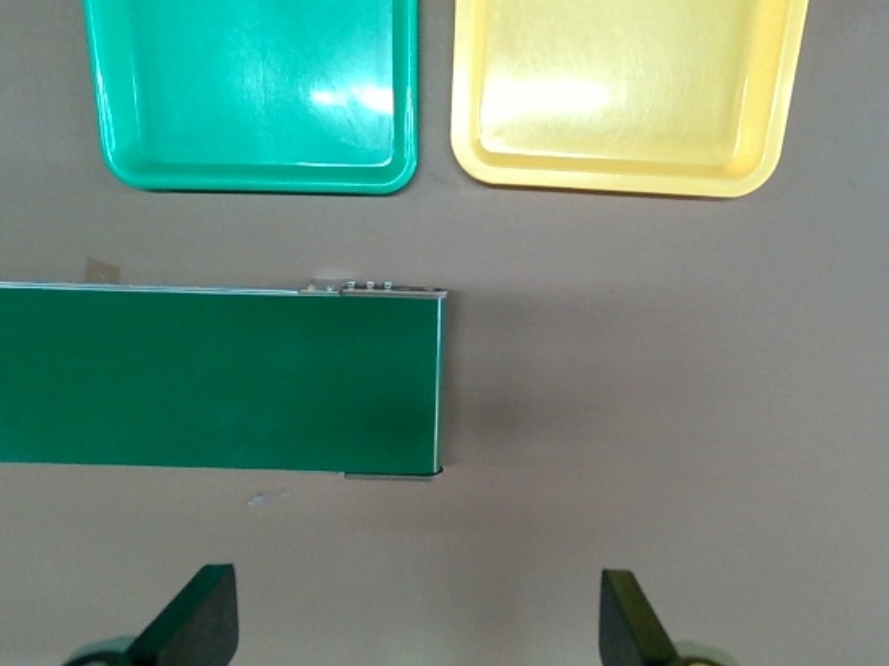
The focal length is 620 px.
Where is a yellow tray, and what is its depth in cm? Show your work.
Pixel: (601, 80)
Edges: (454, 84), (792, 84)
Apparent size = 792 − 454 = 338 px
True size ≈ 26.5 cm
Distance from the camera = focal length × true size / apparent size = 620 × 26.5 / 338 = 48.6 cm
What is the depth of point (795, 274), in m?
0.547
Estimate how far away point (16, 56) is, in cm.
49.7
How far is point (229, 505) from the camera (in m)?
0.607
